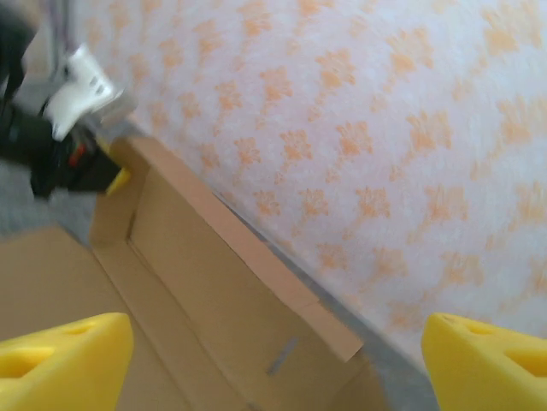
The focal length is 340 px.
(1) What is the direct line distance between the spot at <171, 207> and the spot at <232, 336>? [millimetres] Number only.
Solution: 159
(2) What is the distance between the camera and the spot at <481, 231>? [millimetres] Number only.
Solution: 410
(3) the depth at the spot at <324, 297>? [millimetres] Number only.
Solution: 533
(4) How far is the spot at <409, 35> from me, looking through this camera? [millimetres] Number only.
Solution: 375
(5) Give me the depth of the spot at <232, 336>. [millimetres] Number only.
Solution: 372
(6) What distance separates the spot at <481, 231> from the spot at <91, 193>? [millimetres] Number only.
Solution: 458
(7) The spot at <91, 193> or the spot at <350, 68>, farther from camera?
Solution: spot at <350, 68>
